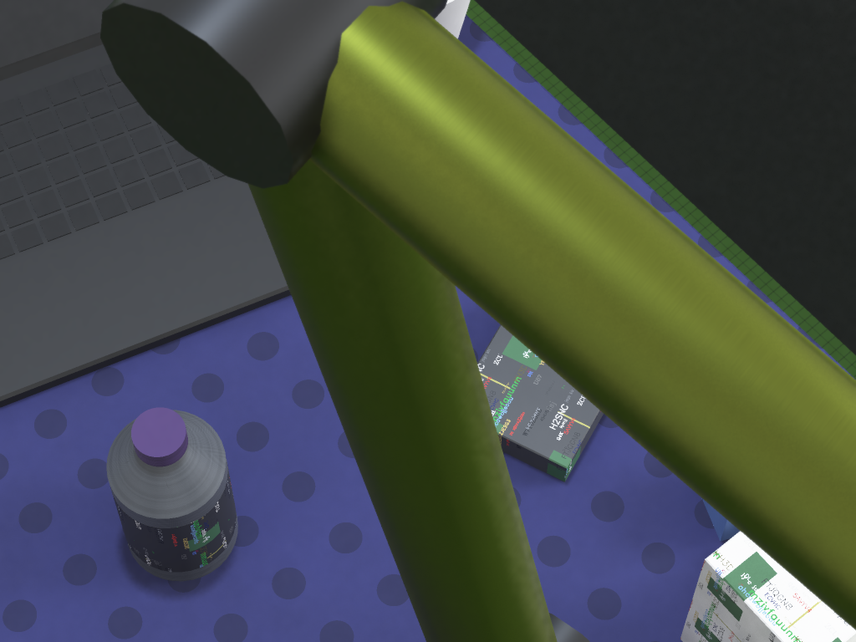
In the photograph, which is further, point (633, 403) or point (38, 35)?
point (38, 35)

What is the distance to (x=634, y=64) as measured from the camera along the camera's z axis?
7.067ft

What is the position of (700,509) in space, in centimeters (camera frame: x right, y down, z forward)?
(16.4, 11.4, 135.5)

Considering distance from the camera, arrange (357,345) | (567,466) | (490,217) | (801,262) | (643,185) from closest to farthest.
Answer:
(490,217), (357,345), (567,466), (643,185), (801,262)

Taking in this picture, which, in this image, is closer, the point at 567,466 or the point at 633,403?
the point at 633,403

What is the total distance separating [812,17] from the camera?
1.853 meters

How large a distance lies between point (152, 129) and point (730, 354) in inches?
33.04

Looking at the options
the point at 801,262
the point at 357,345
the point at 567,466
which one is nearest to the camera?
the point at 357,345

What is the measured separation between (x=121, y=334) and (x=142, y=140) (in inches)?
5.60

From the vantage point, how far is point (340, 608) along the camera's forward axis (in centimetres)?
132.5

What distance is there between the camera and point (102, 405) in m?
1.386

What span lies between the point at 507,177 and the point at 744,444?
0.355 ft

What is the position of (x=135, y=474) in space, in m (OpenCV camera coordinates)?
(-0.162, 0.085, 1.241)

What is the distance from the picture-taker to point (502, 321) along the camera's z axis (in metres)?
0.706

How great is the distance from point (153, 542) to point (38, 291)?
21.2cm

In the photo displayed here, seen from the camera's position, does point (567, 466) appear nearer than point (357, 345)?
No

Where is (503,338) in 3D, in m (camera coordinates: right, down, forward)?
(0.047, 0.011, 1.383)

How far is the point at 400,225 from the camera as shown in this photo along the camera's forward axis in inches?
27.55

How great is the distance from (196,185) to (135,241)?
55mm

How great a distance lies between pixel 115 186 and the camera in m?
1.444

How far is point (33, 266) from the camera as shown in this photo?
141.7 centimetres

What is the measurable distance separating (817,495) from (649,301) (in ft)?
0.254

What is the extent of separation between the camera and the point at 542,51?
229.6 cm
